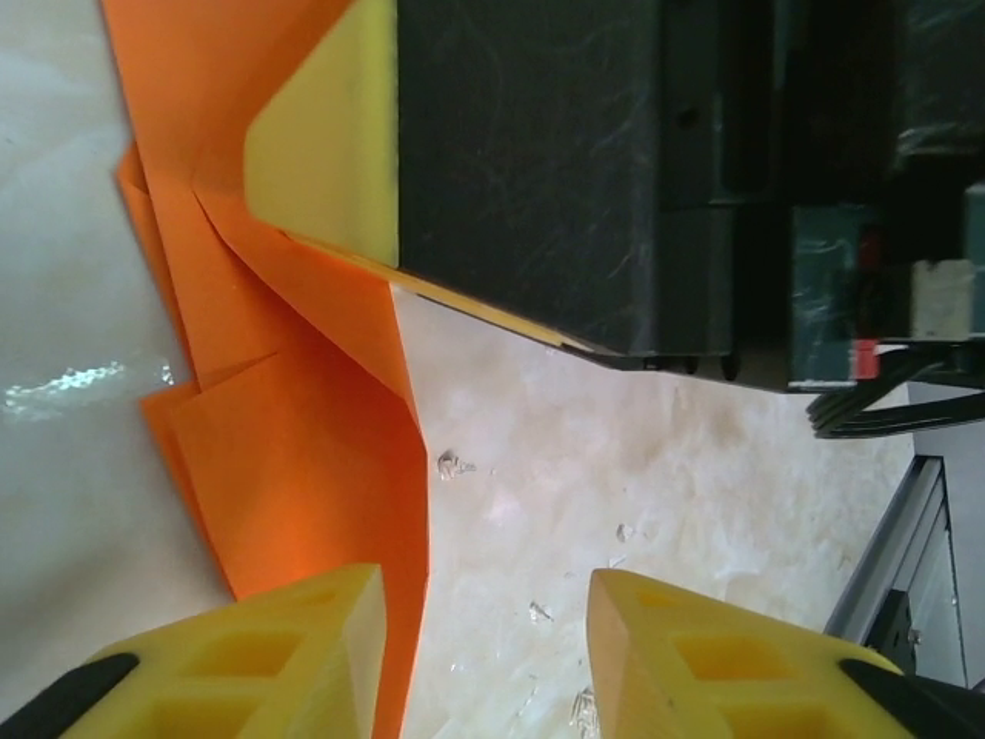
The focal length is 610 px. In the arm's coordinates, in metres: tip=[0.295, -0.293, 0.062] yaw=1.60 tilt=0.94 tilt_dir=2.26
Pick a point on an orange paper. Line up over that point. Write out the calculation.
Orange paper: at (293, 447)
Going straight down, the gripper lands at: (320, 548)
Offset right in the picture ≈ -0.006 m
Offset up in the picture ≈ 0.021 m
Picture right, in the arm's axes = (cos(yaw), sin(yaw)) = (cos(1.60), sin(1.60)) = (-0.029, 1.000)
Picture up, in the arm's axes = (-sin(yaw), cos(yaw)) = (-1.000, -0.029)
Move = offset right * picture right + offset up * picture up = -0.006 * (-0.029, 1.000) + 0.021 * (-1.000, -0.029) = (-0.021, -0.007) m
New position = tip + move = (0.295, -0.293) + (-0.021, -0.007) = (0.274, -0.300) m
Distance to move = sqrt((-0.021)^2 + (-0.007)^2) = 0.022 m
Lined up to begin with (within 0.02 m)? 0.022 >= 0.02, so no
